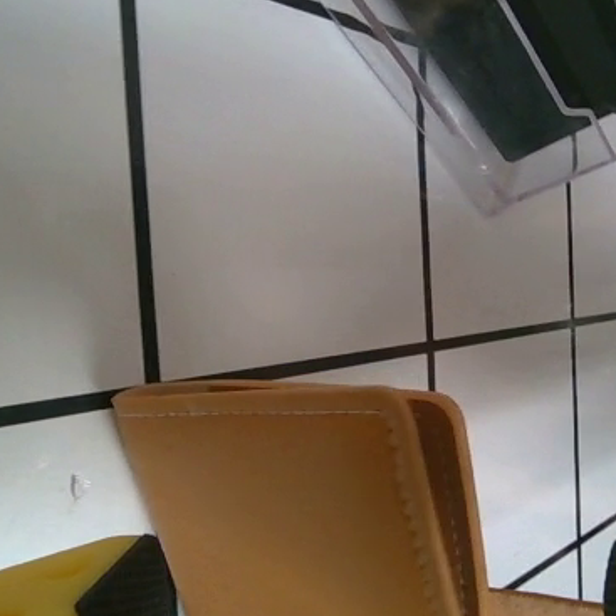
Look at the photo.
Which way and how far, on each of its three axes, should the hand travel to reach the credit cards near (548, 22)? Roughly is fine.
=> It needs 48 mm right, 66 mm up and 144 mm forward.
